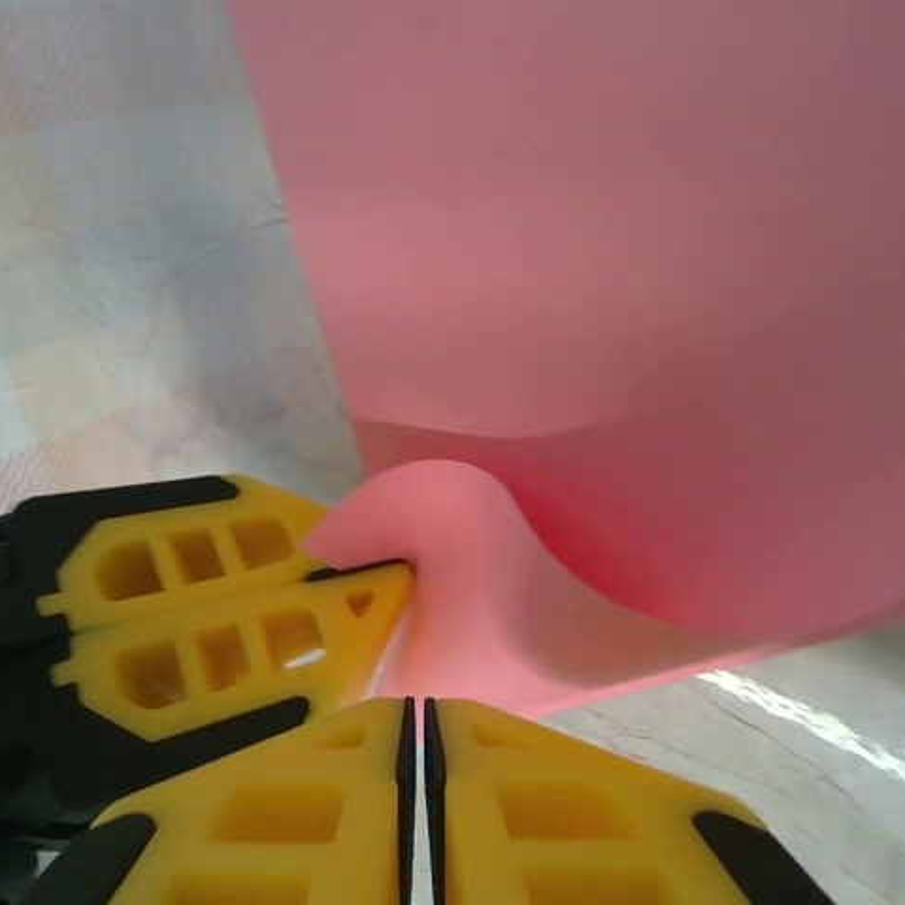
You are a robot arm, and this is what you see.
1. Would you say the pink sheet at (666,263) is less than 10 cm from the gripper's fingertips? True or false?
True.
